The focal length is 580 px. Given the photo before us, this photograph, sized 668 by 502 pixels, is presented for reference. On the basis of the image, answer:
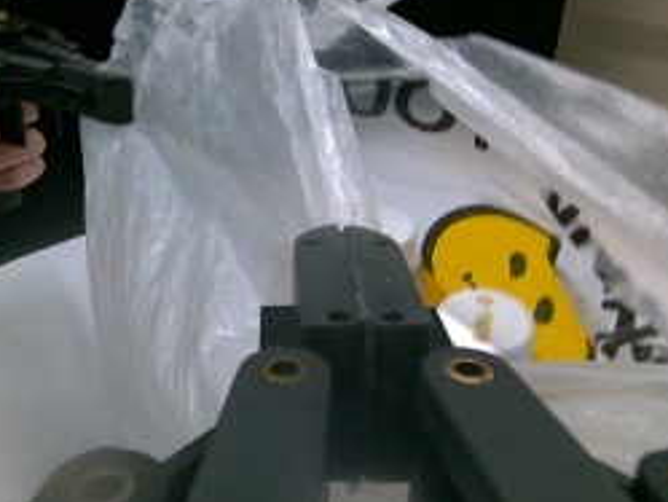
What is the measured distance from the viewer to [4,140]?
11.79 inches

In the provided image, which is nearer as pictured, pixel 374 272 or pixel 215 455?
pixel 215 455

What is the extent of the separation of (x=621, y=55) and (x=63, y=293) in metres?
1.572

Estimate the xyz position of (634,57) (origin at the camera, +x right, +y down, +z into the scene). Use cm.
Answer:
(77.6, -50.2, 156.0)

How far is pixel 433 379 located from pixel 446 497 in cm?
1.4

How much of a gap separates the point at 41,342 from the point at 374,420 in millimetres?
430

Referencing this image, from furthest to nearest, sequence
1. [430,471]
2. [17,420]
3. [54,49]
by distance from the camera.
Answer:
[17,420] > [54,49] > [430,471]

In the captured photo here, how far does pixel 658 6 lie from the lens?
1449 mm

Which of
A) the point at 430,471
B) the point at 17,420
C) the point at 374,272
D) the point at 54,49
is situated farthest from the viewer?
the point at 17,420

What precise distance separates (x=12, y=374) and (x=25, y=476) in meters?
0.098

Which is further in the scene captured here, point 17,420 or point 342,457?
point 17,420

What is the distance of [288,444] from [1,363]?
0.448 m

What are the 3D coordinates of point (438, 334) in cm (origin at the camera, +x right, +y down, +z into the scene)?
(1.5, 1.2, 8.9)

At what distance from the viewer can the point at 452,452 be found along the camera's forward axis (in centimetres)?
6.5

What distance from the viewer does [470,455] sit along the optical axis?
0.061 metres

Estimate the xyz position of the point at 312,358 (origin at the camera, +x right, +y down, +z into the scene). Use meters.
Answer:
(-0.003, 0.014, 0.075)

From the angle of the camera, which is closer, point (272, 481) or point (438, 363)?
point (272, 481)

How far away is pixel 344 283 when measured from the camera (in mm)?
96

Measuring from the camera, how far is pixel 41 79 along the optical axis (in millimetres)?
268

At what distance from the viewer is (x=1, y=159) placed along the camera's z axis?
0.312m

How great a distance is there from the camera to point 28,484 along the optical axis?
341mm

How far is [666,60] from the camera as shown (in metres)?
1.503

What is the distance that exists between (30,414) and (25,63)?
24.2 cm
